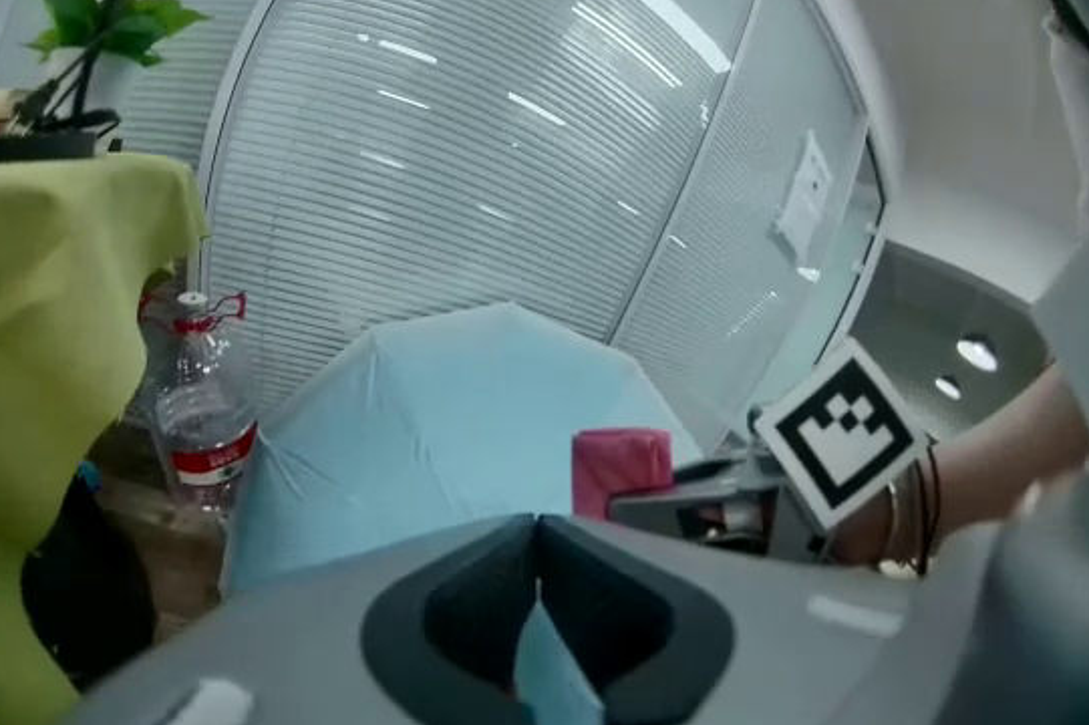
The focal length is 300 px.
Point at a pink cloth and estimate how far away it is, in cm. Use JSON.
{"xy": [623, 466], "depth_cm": 20.7}
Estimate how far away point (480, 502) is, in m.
0.341
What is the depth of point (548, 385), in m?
0.477
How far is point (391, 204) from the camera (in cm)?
58.0
